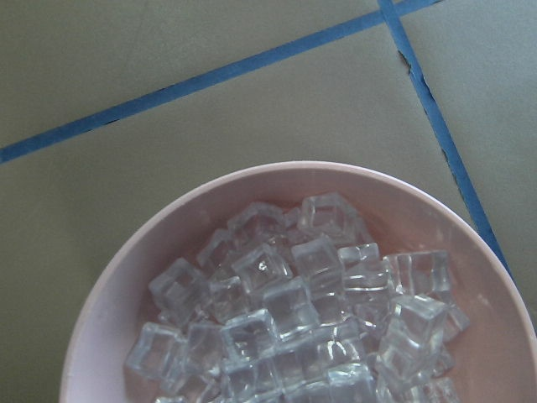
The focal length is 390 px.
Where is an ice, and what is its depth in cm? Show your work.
Location: (288, 302)
Opposite edges: (280, 284), (299, 332)
Size in pixels = √((299 - 280)² + (332 - 284)²) = 52 px
Real size ≈ 2.6 cm
Depth = focal length · real size / size in pixels = 390 · 2.6 / 52 = 19.5 cm
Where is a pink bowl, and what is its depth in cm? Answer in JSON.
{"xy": [495, 353], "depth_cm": 18.8}
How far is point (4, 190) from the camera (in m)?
0.26
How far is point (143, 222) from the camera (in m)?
0.26
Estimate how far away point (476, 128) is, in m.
0.28
